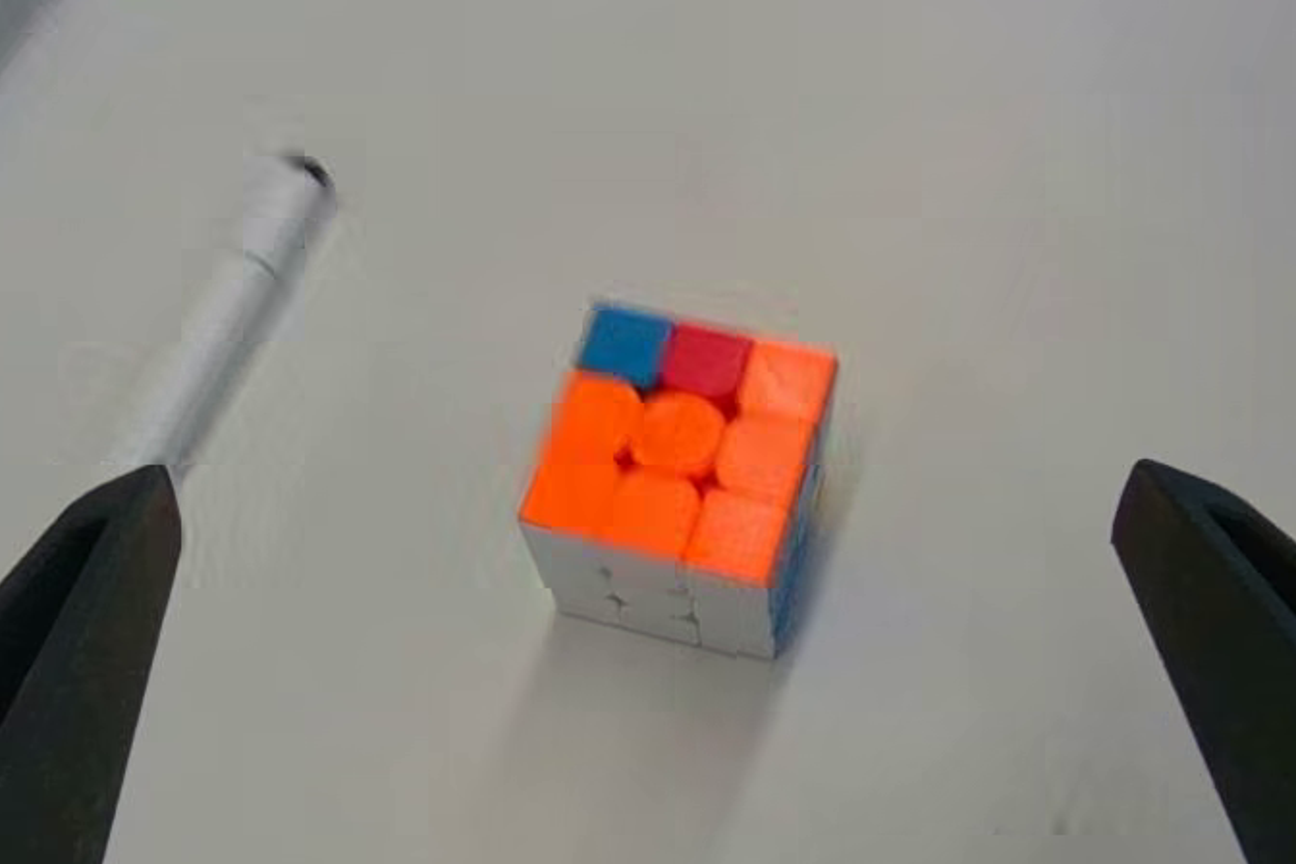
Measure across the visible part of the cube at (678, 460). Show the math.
Physical size ~ 7.2 cm
Edges: (640, 631), (708, 326)
Size in the image = sqrt((708 - 640)**2 + (631 - 326)**2) = 312 px
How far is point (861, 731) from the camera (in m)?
0.290
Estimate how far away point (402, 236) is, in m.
0.365
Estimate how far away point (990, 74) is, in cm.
35.2
